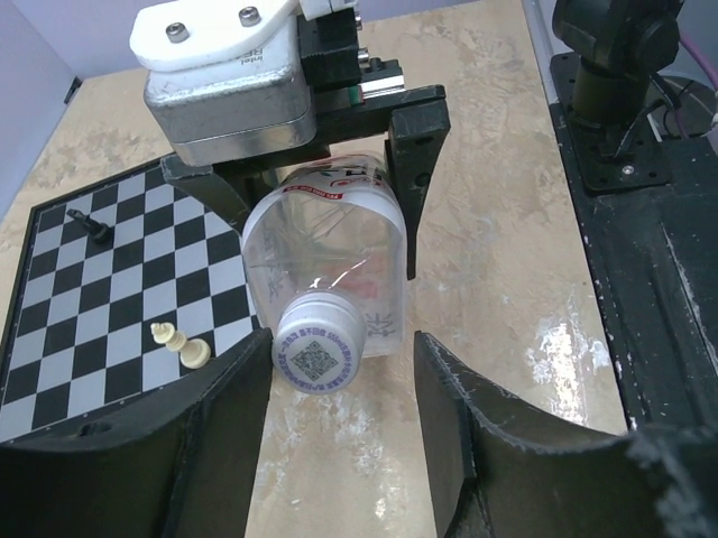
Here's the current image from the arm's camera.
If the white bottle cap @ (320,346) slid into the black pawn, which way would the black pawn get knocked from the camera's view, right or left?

left

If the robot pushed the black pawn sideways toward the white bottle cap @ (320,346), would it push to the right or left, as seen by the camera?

right

